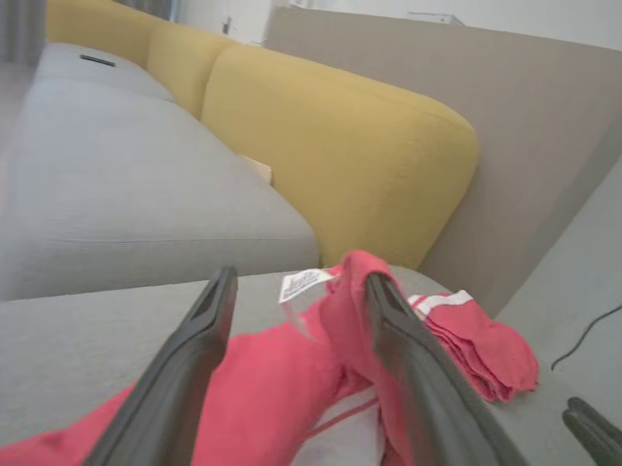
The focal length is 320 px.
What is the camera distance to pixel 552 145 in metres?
0.704

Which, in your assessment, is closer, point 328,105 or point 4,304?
point 4,304

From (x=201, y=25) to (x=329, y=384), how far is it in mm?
2770

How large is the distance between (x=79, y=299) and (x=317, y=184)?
1.962 feet

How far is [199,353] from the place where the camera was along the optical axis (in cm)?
7.2

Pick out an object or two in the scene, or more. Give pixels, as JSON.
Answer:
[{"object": "white label", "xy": [302, 285]}]

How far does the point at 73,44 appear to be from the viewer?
6.601ft

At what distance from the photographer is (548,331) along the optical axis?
2.973ft

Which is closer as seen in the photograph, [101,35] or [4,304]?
[4,304]

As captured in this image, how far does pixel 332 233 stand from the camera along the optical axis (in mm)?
758

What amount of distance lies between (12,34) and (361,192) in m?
3.372

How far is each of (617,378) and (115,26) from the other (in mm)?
3014

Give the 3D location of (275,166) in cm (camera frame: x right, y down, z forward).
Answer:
(-10.5, -19.7, 94.9)

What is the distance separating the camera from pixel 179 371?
0.216ft

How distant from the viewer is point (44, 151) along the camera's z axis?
0.571 meters

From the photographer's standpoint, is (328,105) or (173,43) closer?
(328,105)

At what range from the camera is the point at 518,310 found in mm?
973

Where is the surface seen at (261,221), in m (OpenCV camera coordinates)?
(-0.100, -0.023, 0.636)
